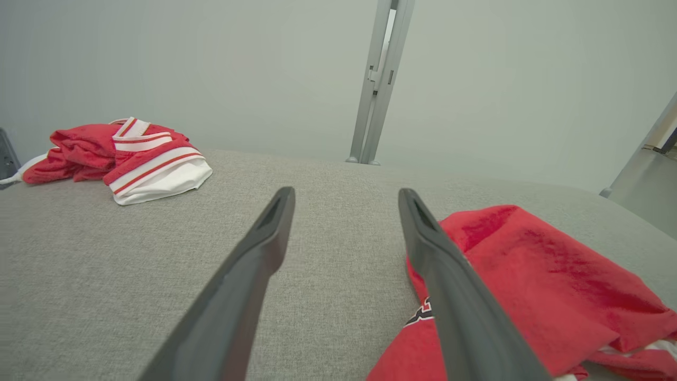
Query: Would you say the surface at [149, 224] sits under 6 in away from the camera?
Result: No
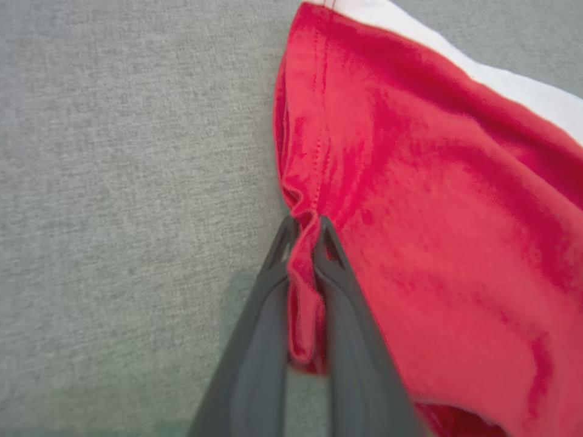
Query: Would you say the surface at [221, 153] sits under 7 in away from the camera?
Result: Yes
